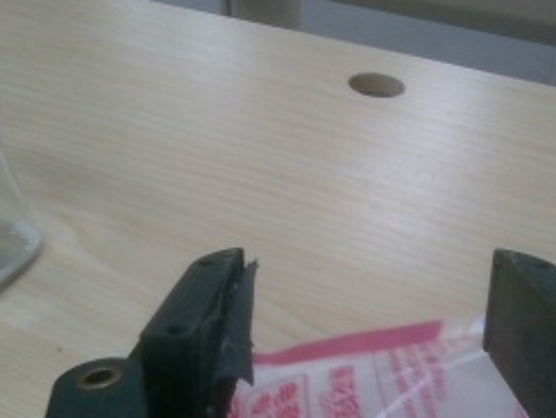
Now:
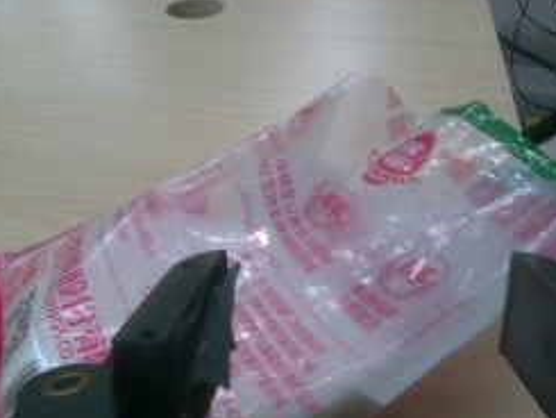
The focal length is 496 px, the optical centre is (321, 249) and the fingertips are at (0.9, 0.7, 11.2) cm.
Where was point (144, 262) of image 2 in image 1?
out of view
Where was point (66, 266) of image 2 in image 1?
out of view
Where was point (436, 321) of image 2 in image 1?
out of view
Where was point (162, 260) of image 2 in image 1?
out of view
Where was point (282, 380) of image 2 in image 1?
out of view
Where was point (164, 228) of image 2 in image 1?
[449, 413]
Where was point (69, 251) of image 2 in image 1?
[343, 407]
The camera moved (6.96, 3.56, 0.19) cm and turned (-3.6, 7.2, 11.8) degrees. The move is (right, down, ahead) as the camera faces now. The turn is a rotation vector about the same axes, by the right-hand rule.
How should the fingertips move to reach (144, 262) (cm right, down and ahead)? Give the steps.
In image 1: out of view, so can't triangulate
Depth by eye: about 14.0 cm
Right of the camera = (x - centre x) * depth / focal length = (144 - 321) * 14.0 / 496 = -5.0 cm
Down from the camera = (y - centre y) * depth / focal length = (262 - 249) * 14.0 / 496 = 0.4 cm
Offset = (right, down, depth) - fingertips = (-5.0, 0.4, 14.0) - (0.9, 0.7, 11.2) = (-5.9, -0.3, 2.8) cm
Between the fingers? no
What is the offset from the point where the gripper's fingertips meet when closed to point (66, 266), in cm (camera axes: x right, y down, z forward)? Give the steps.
In image 1: out of view, so can't triangulate
Depth by eye: about 14.2 cm
Right of the camera = (x - centre x) * depth / focal length = (66 - 321) * 14.2 / 496 = -7.3 cm
Down from the camera = (y - centre y) * depth / focal length = (266 - 249) * 14.2 / 496 = 0.5 cm
Offset = (right, down, depth) - fingertips = (-7.3, 0.5, 14.2) - (0.9, 0.7, 11.2) = (-8.2, -0.2, 3.0) cm
Between the fingers? no
